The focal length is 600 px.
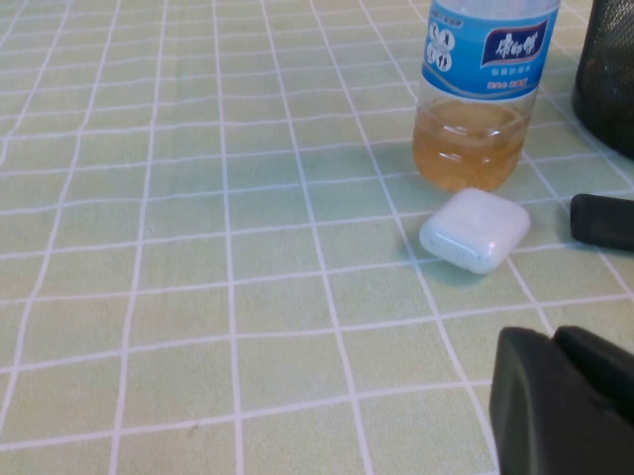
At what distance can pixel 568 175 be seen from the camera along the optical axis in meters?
0.37

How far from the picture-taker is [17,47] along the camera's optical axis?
52.9cm

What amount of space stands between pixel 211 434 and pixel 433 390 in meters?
0.09

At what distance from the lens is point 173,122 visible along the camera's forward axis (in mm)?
428

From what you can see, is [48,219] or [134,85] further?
[134,85]

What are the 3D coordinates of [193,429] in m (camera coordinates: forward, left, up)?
(0.243, 0.048, -0.074)

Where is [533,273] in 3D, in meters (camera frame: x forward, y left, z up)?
(0.305, -0.112, -0.014)

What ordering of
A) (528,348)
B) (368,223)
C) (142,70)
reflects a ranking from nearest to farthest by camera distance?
(528,348), (368,223), (142,70)

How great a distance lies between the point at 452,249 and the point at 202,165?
0.17 meters

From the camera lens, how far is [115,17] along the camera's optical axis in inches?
22.68

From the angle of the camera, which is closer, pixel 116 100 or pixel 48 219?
pixel 48 219

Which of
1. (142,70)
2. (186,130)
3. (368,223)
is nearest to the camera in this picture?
(368,223)

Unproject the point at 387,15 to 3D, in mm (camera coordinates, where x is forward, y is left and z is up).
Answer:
(566, -70, 217)

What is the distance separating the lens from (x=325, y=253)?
320mm

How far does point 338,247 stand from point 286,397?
0.10m

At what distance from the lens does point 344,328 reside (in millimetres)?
281

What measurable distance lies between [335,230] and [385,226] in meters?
0.03

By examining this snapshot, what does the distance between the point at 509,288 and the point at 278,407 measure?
13.0 cm

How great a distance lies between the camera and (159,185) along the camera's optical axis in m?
0.37

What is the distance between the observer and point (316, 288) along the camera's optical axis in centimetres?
30.1

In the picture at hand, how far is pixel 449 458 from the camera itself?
23.0 centimetres

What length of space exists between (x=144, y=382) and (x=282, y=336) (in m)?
0.06

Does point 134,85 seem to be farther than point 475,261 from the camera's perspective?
Yes
